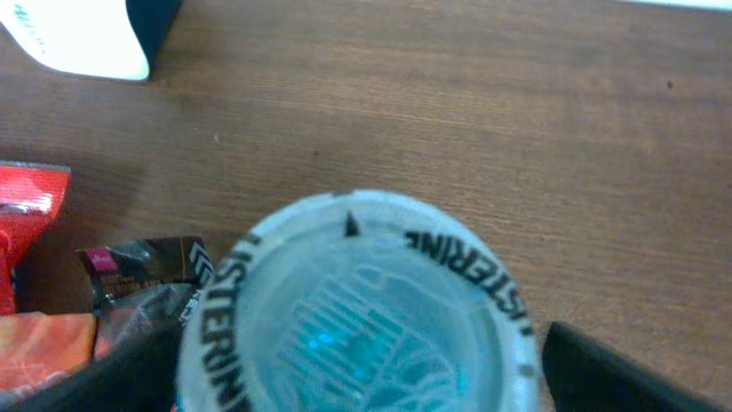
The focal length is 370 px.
Input: Along the gripper's pointing direction, would the packet at pixel (34, 183) lie beyond a 8 centimeters advance? True or false?
Output: true
Input: Could you work out how far sideways the hand must move to line up with the packet at pixel (34, 183), in centimeters?
Output: My estimate is 18 centimeters left.
